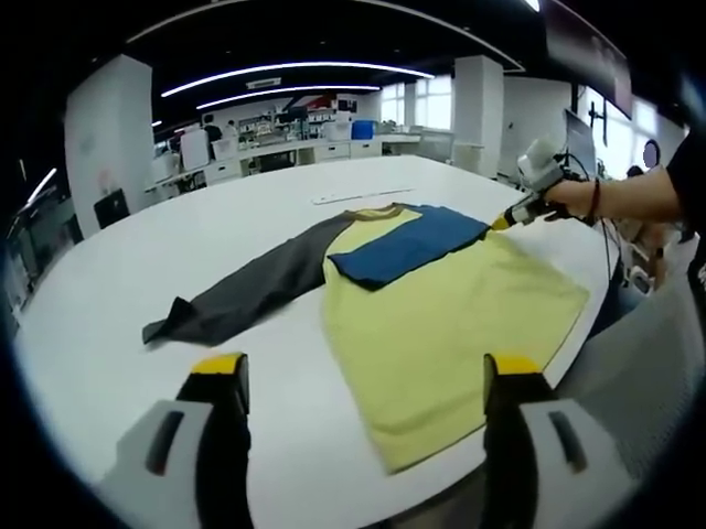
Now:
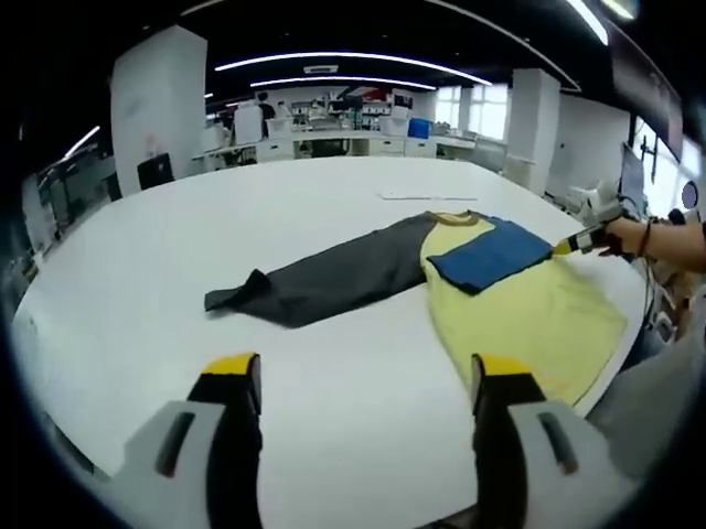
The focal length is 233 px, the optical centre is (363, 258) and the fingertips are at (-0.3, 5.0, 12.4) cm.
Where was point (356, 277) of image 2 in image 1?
[263, 288]
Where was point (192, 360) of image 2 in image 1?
[134, 391]
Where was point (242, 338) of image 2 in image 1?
[174, 363]
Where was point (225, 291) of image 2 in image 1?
[158, 323]
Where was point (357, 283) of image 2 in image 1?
[263, 294]
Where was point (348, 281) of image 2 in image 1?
[256, 294]
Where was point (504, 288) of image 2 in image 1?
[418, 277]
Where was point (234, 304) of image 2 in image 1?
[166, 333]
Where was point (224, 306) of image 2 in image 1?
[158, 336]
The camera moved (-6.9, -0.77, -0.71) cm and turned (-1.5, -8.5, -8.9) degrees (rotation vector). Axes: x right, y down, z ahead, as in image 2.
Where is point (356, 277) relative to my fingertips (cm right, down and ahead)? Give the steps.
Match in image 1: (263, 288)
Lens distortion: too large to triangulate
Estimated depth ≈ 30.0 cm
Right of the camera = (x - centre x) × depth / focal length = (356 - 363) × 30.0 / 233 = -0.9 cm
Down from the camera = (y - centre y) × depth / focal length = (277 - 258) × 30.0 / 233 = 2.4 cm
From the fingertips = (right, down, depth) - fingertips = (-0.9, 2.4, 30.0) - (-0.3, 5.0, 12.4) = (-0.6, -2.6, 17.6) cm
Between the fingers? no
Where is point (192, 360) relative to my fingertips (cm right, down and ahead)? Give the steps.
Match in image 1: (134, 391)
Lens distortion: too large to triangulate
Estimated depth ≈ 17.9 cm
Right of the camera ≈ -18.2 cm
Down from the camera ≈ 10.9 cm
From the fingertips = (right, down, depth) - fingertips = (-18.2, 10.9, 17.9) - (-0.3, 5.0, 12.4) = (-17.9, 5.9, 5.5) cm
Between the fingers? no
